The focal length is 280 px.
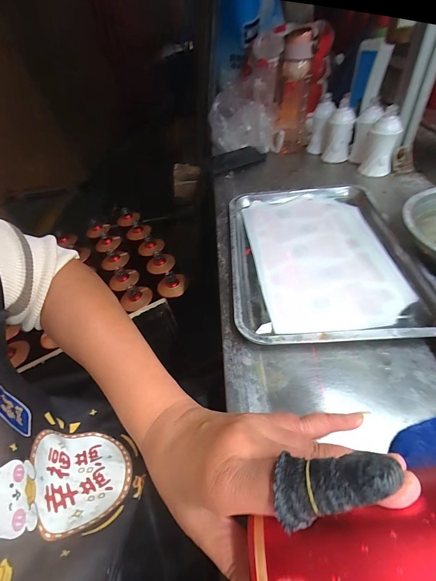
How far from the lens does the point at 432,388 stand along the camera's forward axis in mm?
284

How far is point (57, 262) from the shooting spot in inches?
11.22

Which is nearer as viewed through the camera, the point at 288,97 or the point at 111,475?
the point at 111,475

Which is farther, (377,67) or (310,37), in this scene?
(377,67)

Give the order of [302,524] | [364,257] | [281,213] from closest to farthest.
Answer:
[302,524] < [364,257] < [281,213]

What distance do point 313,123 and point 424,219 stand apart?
40.6 cm

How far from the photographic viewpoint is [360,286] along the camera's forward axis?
15.14 inches

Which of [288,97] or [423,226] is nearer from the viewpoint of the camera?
[423,226]

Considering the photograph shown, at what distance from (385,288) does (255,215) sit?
0.26m

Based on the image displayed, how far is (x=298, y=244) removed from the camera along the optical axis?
45.8 centimetres

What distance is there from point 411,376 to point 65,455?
339mm

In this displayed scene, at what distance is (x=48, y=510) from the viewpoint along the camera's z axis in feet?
0.59

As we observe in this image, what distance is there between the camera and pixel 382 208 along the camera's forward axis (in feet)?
1.58

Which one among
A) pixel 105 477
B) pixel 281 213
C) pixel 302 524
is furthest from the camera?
pixel 281 213

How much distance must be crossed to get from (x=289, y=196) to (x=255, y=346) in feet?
1.14

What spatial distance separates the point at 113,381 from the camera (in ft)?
0.76

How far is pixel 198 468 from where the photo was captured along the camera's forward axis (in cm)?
16.1

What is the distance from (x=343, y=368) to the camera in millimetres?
307

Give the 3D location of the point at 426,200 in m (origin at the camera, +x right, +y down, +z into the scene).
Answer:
(0.329, -0.143, 0.437)

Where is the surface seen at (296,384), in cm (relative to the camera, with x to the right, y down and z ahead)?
(8.5, 10.2, 30.0)

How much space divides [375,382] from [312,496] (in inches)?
8.16

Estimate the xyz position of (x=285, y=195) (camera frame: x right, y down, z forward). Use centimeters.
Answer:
(13.4, -18.8, 54.9)

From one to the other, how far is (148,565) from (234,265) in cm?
34.0
